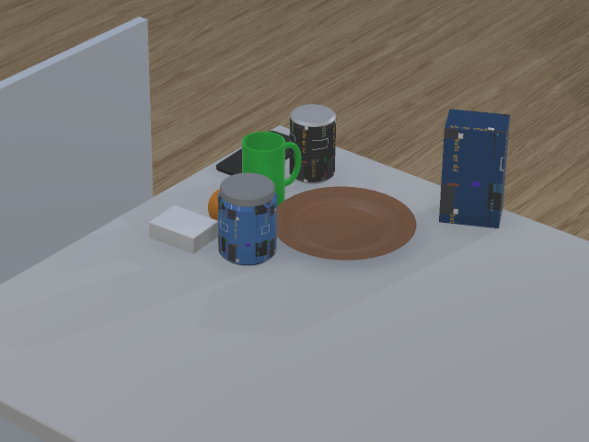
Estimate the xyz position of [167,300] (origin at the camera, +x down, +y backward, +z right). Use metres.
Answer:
(0.115, -2.660, -0.184)

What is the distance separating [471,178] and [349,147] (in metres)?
1.669

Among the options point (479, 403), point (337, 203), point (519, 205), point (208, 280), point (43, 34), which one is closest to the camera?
point (479, 403)

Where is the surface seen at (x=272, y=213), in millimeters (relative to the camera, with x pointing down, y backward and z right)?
(-12, -2718, -32)

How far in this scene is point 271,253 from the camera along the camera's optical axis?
2.749 metres

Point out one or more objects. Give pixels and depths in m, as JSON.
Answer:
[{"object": "jar", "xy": [247, 219], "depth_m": 2.698}, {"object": "box", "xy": [183, 229], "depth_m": 2.779}]

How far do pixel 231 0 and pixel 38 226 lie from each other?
2.143m

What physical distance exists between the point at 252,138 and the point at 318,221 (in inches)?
6.57

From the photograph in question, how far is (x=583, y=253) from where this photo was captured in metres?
2.787

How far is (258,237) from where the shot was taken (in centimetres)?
271.7

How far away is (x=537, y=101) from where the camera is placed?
185.04 inches

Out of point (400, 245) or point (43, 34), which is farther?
point (43, 34)

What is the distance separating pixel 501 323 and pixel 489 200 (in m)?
0.273

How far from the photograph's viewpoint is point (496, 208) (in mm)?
2831

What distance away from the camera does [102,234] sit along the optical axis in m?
2.819

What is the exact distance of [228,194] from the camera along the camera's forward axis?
106.11 inches

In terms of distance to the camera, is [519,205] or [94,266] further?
[519,205]

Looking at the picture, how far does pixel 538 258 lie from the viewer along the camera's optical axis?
2.774 meters
